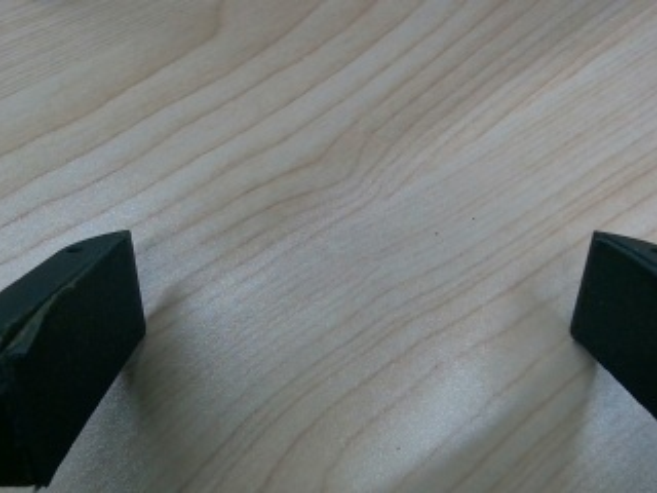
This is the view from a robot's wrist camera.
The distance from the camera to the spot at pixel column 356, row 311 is twelve centimetres.
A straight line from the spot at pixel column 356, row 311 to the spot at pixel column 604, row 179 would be nine centimetres long.
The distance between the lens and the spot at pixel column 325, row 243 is thirteen centimetres.
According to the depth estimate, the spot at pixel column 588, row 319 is nine centimetres from the camera.
